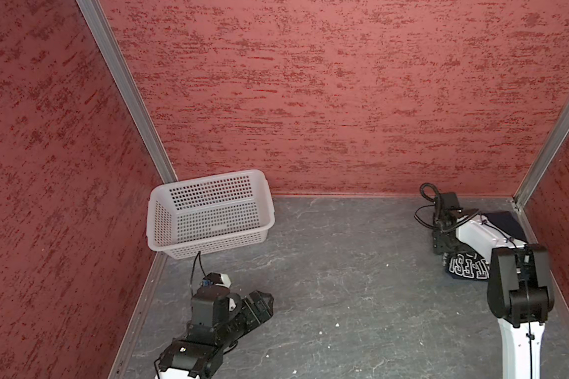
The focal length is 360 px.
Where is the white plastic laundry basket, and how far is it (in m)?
(190, 217), 1.168 m
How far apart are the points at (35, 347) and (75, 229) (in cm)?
24.4
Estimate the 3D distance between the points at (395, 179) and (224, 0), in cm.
70.2
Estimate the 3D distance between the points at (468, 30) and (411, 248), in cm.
59.6
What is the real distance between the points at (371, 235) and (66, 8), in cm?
91.9
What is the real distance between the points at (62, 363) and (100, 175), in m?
0.432
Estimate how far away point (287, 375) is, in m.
0.858
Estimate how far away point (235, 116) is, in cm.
103.0
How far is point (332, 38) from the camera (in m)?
0.859
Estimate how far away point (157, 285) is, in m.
1.037
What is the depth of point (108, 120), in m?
0.900
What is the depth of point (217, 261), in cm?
106.8
